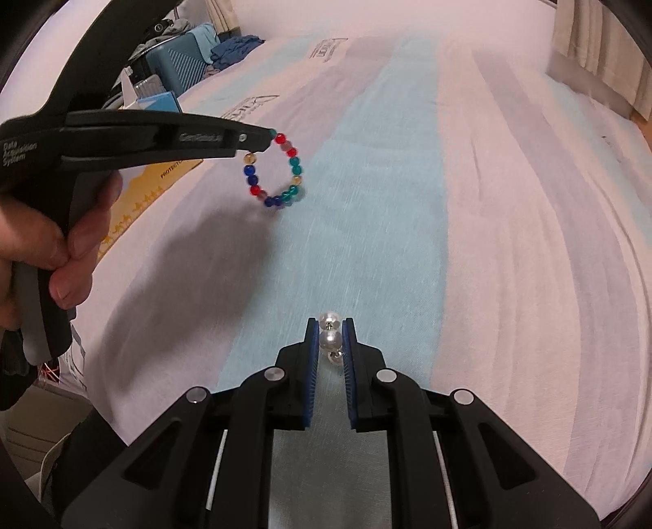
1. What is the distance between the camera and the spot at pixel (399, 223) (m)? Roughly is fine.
0.22
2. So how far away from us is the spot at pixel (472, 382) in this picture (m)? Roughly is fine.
0.15
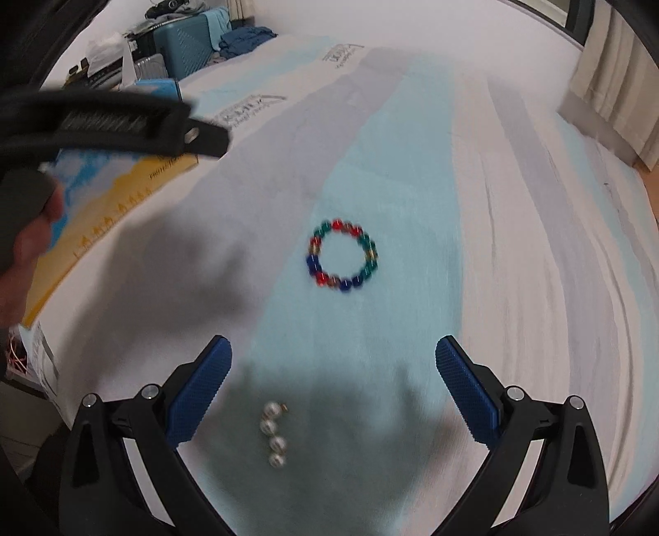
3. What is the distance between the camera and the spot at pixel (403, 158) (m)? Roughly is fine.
0.31
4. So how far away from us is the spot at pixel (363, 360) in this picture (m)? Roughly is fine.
0.17
